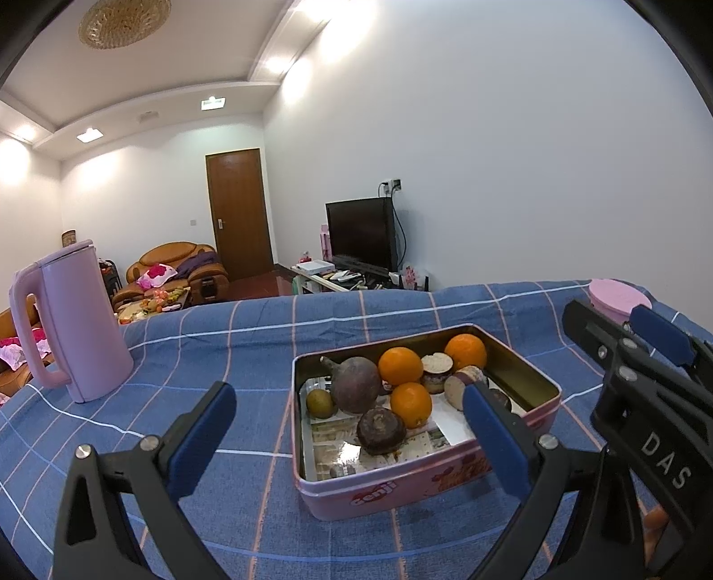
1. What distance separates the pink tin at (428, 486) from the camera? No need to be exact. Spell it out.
Fourteen centimetres.
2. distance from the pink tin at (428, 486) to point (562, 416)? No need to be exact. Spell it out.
Fifteen centimetres.
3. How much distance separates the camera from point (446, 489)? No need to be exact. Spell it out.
Fifteen centimetres.
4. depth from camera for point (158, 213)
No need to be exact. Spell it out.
Three hundred twenty-three centimetres.
